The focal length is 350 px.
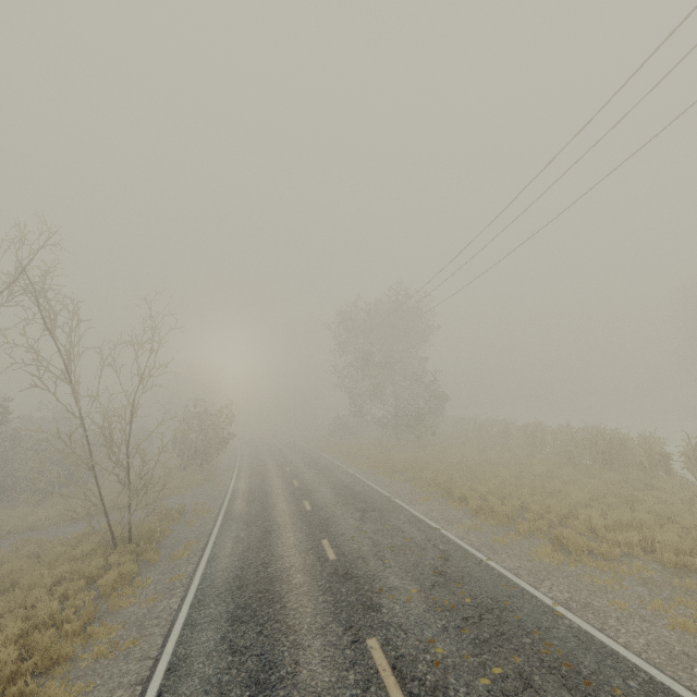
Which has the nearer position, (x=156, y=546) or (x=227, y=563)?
(x=227, y=563)

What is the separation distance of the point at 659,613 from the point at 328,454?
25.9m

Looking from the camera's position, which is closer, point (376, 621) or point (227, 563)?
point (376, 621)

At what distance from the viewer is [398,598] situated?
734 cm

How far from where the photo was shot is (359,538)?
35.3ft

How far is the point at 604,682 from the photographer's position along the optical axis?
488 cm

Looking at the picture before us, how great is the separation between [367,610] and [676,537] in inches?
311

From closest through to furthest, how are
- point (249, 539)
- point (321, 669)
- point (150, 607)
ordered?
point (321, 669), point (150, 607), point (249, 539)

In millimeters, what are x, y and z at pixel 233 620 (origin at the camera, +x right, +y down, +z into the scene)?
(-2407, 5692, 7301)

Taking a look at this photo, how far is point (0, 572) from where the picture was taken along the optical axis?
10.9 metres

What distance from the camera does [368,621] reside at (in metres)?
6.67

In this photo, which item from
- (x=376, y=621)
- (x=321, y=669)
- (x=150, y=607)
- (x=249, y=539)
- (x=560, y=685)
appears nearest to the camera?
(x=560, y=685)

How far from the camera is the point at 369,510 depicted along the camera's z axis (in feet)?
44.4

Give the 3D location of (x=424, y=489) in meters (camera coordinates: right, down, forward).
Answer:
(3.52, 6.55, 16.19)

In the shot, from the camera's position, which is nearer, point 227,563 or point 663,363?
point 227,563

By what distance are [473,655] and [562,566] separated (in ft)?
14.0

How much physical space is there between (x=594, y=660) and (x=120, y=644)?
8.73 m

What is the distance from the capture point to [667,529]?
938cm

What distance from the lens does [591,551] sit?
8.98 m

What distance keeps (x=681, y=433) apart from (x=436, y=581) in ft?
95.1

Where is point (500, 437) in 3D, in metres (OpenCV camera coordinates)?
(12.73, 7.44, 29.20)
